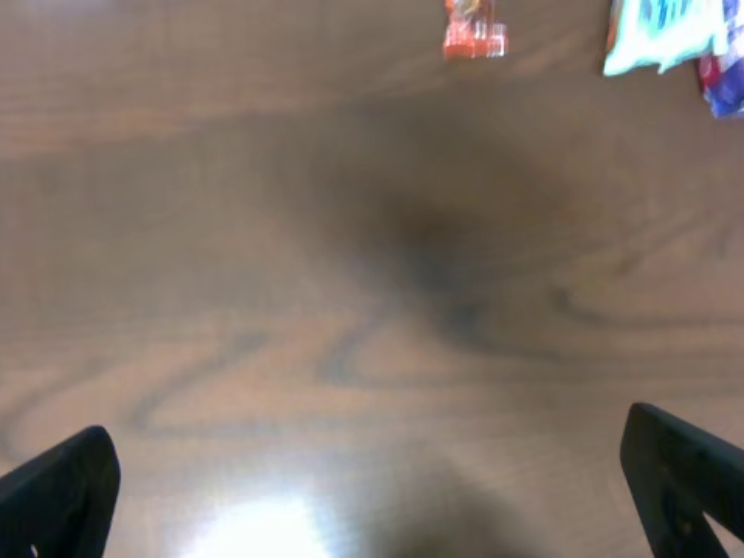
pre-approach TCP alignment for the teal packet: 226 millimeters to the right, 83 millimeters up
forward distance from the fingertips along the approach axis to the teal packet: 340 millimeters
